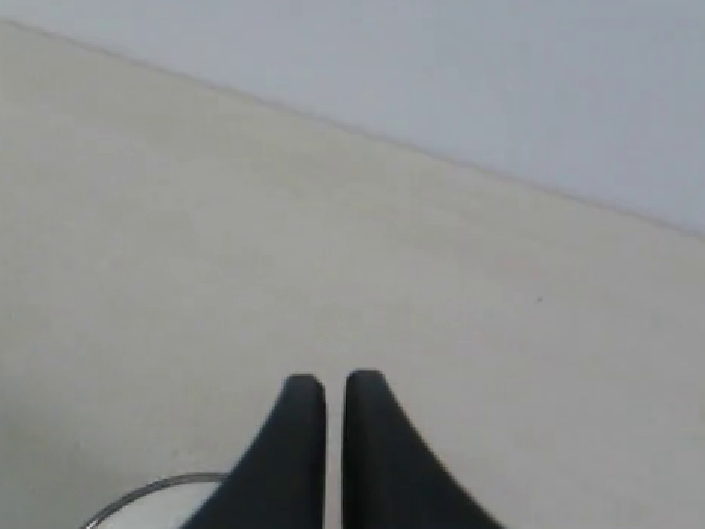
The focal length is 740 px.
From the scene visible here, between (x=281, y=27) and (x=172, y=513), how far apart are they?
1.531 ft

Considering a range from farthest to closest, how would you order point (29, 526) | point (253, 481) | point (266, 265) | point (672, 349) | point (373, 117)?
point (373, 117) > point (266, 265) > point (672, 349) > point (29, 526) > point (253, 481)

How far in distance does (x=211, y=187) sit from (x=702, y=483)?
45.3cm

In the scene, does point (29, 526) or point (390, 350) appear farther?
point (390, 350)

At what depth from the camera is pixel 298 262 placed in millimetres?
599

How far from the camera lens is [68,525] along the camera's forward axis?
445mm

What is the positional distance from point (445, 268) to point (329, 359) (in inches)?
4.93

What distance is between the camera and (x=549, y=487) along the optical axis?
1.467 ft

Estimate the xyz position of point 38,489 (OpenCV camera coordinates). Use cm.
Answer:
(-19.3, 13.8, 46.2)

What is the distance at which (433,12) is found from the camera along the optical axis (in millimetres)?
579

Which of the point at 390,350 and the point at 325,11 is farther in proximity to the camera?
the point at 325,11

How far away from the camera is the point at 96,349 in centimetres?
54.3

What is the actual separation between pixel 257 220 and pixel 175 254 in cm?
7.7

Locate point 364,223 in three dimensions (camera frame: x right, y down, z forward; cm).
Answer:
(1.0, -3.5, 62.9)

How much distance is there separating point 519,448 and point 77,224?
41.9 cm

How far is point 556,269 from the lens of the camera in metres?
0.576

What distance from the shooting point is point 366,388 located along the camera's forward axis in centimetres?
11.3

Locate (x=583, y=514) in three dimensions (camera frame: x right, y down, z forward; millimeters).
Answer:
(131, 142, 435)

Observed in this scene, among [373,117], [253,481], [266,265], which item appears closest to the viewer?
[253,481]

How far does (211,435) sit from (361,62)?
13.88 inches

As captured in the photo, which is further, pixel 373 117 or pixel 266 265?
pixel 373 117

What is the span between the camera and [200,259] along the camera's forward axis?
60.9 cm

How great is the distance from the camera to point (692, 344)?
0.516 metres
